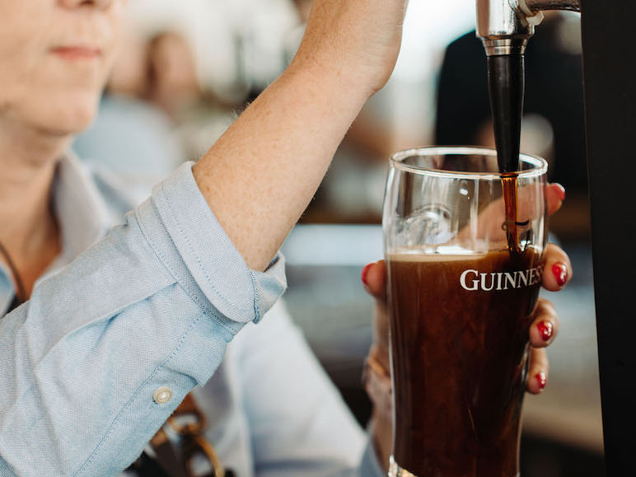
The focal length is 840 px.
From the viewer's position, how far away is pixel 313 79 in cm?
52

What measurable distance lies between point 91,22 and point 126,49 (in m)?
1.26

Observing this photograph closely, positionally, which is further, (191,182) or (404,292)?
(404,292)

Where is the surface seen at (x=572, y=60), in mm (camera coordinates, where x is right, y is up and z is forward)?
(647, 453, 2081)

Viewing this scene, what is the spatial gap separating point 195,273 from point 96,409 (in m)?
0.11

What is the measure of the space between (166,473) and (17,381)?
48cm

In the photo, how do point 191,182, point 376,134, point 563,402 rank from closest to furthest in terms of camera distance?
point 191,182 → point 563,402 → point 376,134

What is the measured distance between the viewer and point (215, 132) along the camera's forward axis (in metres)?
2.49

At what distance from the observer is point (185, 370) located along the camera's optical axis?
56 centimetres

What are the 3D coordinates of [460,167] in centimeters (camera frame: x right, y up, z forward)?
(12, 6, 71)

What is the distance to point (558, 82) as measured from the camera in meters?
2.09

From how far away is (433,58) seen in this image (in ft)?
7.31

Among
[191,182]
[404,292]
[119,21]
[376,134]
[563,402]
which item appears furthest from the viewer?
[376,134]

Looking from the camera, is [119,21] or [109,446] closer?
[109,446]

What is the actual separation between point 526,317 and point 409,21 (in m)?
1.71

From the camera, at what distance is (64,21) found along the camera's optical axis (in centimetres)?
115

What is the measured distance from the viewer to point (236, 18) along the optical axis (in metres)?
2.39

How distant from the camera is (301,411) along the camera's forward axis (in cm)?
125

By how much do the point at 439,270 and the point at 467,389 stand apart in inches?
3.7

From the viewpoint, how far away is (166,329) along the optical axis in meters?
0.54

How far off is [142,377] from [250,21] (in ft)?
6.47

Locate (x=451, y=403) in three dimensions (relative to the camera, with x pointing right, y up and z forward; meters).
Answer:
(0.10, -0.12, 0.62)

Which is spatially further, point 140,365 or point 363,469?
point 363,469
